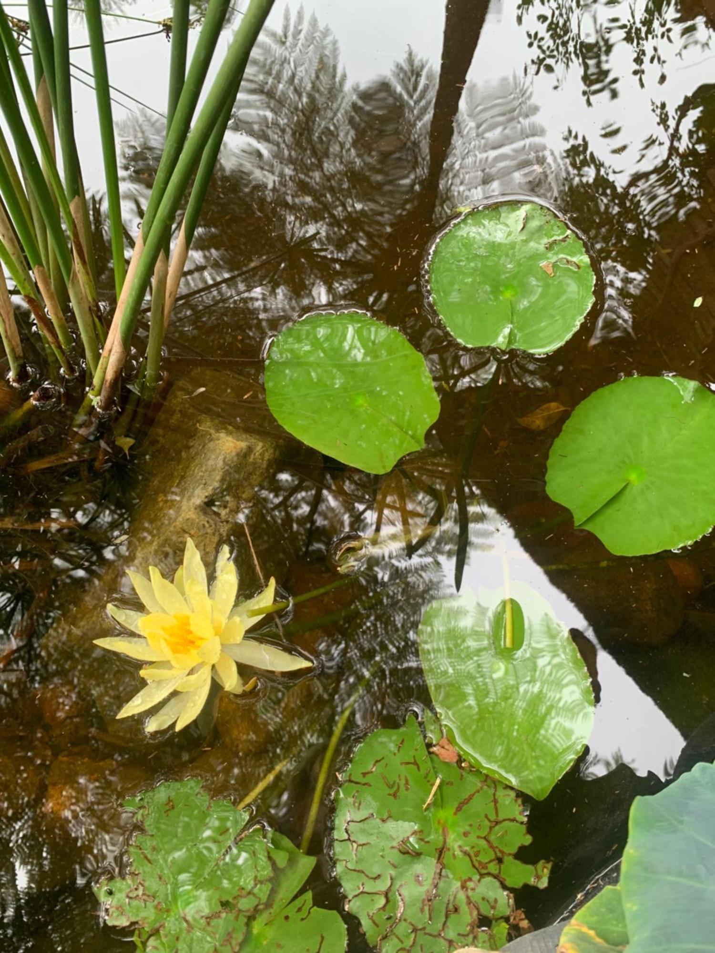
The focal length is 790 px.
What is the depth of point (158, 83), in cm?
69.8
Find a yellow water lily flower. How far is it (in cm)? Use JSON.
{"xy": [193, 637], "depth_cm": 48.5}
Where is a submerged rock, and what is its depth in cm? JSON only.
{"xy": [159, 526], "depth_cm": 59.2}
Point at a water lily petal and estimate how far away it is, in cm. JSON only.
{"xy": [265, 656], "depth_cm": 52.3}
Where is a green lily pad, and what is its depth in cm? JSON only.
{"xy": [507, 685], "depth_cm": 52.0}
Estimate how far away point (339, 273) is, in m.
0.65
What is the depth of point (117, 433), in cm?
61.7
